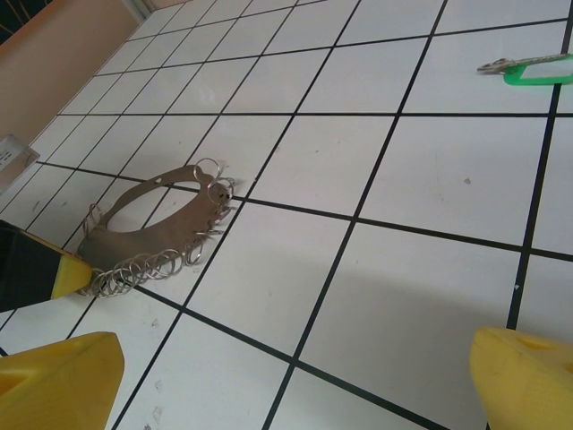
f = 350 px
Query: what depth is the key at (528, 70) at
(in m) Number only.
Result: 0.246
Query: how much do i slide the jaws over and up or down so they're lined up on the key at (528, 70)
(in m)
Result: right by 0.167; up by 0.056
